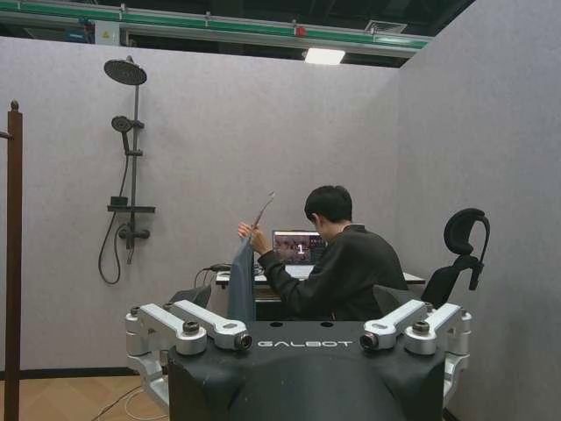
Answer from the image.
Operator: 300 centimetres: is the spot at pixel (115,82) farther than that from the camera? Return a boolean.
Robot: False
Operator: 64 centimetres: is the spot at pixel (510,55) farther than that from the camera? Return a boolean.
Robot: True
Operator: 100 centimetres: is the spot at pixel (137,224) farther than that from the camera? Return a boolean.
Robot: True
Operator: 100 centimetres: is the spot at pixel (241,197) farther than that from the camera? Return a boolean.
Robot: True
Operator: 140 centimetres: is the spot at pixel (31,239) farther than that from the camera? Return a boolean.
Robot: True
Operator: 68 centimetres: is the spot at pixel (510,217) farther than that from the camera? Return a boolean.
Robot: True
